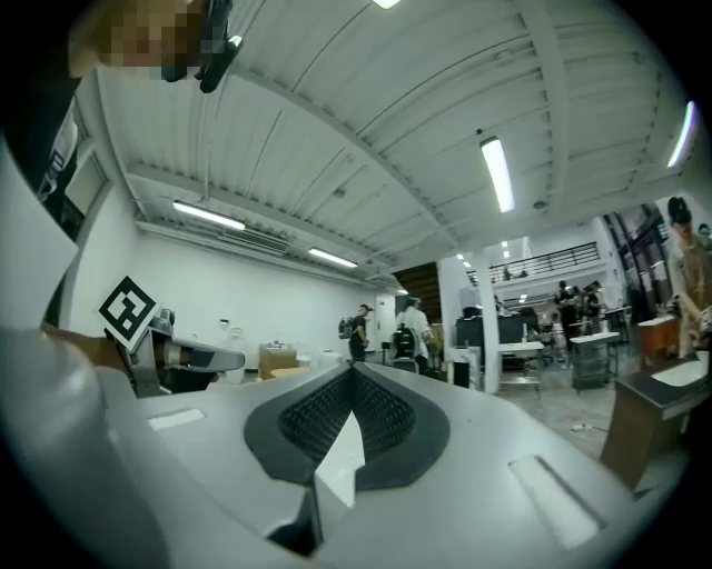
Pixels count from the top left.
Prompt: From where the camera stands, is the surface at (503, 330) or the surface at (412, 197) closer?
Response: The surface at (412, 197).

Prompt: The surface at (451, 290) vs the surface at (416, 326): is the first one farther from the camera? (yes/no)
Response: Yes.

Prompt: Any idea how far the surface at (416, 326) is from the surface at (288, 145)? A rough figure will do.
Response: 2.4 metres.

Prompt: Estimate the distance that separates the surface at (412, 197) and the surface at (451, 290). A rough figure will do.
Response: 2.7 metres.

Prompt: So how far is the surface at (503, 330) from the surface at (338, 136)? A rough figure will do.
Response: 3.7 metres.

Prompt: Which has the larger distance to the camera, the surface at (338, 136) or the surface at (288, 145)?
Response: The surface at (288, 145).

